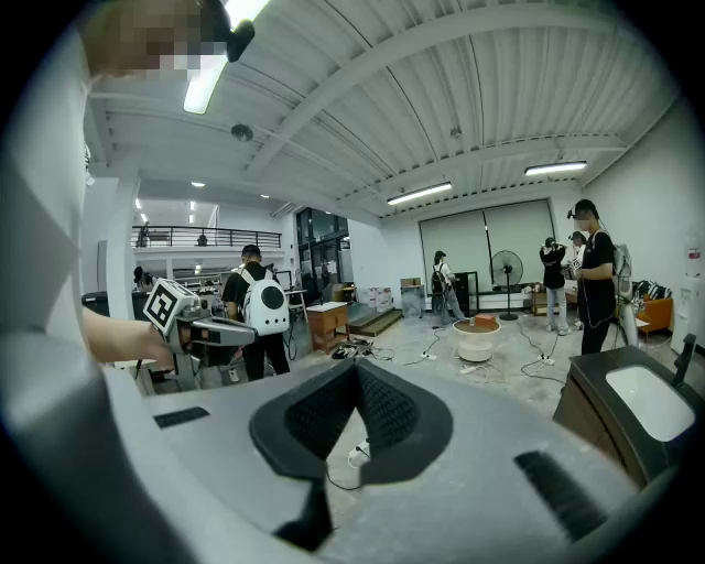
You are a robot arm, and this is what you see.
I'm trying to tell which is farther from the camera, the surface at [307, 203] or the surface at [348, 212].
Answer:
The surface at [348, 212].
please estimate depth for the surface at [306, 162]
Answer:
2.1 m.
Between the surface at [366, 206] and the surface at [362, 427], what's closest to the camera?
Answer:
The surface at [362, 427].
For this image, determine the depth of the surface at [492, 195].
Answer:
3.1 m.
Is the camera more than 5 m away from the surface at [313, 188]?
Answer:
No.
